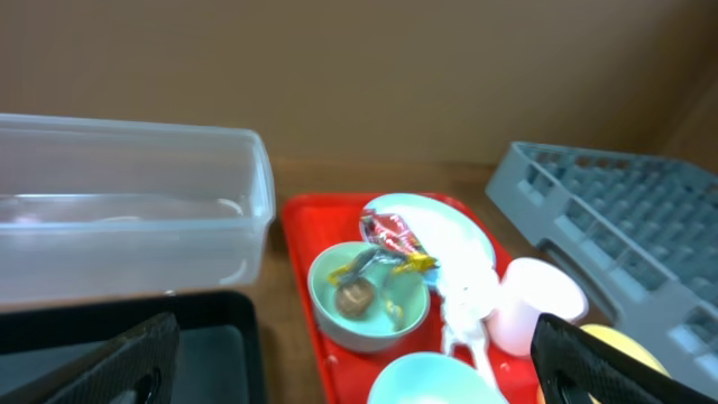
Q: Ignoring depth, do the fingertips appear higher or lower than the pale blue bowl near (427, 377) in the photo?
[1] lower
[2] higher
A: 2
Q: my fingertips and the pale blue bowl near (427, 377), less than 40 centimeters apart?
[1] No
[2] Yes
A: 2
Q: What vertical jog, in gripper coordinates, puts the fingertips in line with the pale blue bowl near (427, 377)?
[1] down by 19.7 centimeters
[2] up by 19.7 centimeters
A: 1
